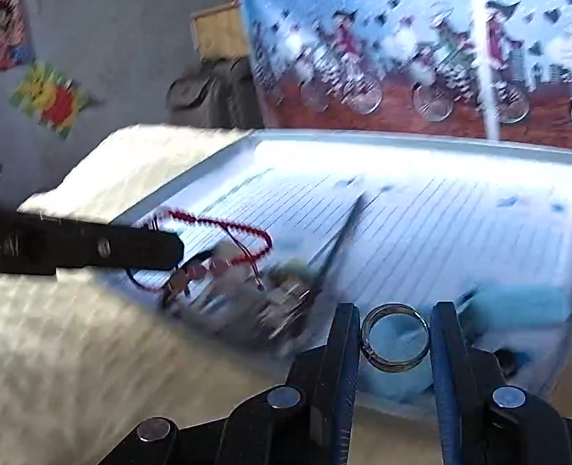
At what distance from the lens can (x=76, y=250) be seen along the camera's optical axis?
14.5cm

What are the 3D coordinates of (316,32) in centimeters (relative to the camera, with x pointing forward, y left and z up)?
(102.0, -6.1, 51.5)

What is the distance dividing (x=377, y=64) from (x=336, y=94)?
0.174 meters

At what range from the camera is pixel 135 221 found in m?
0.385

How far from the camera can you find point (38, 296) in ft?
1.062

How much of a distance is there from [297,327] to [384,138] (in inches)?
8.89

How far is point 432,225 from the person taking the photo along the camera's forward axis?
0.292 meters

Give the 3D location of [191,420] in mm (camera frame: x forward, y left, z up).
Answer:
(204, 53, -96)

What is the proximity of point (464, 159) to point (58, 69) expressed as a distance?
219.5cm

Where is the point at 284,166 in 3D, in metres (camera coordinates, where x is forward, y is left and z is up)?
(0.448, 0.003, 0.069)

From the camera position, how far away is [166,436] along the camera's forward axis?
0.240 feet

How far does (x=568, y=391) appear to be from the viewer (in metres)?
0.152

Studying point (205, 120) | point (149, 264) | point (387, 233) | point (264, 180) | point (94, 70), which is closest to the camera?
point (149, 264)

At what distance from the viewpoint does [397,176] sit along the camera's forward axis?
0.370 metres

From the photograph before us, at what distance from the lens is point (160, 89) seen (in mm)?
2350

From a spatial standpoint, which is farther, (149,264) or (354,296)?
(354,296)

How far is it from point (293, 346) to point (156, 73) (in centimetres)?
243.4

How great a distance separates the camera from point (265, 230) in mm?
343

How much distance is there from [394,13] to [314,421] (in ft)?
3.078

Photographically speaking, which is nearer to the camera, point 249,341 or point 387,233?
point 249,341

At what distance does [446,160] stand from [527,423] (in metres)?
0.316

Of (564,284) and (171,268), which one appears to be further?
(564,284)

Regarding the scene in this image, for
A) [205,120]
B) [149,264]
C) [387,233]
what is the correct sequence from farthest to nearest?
[205,120] → [387,233] → [149,264]
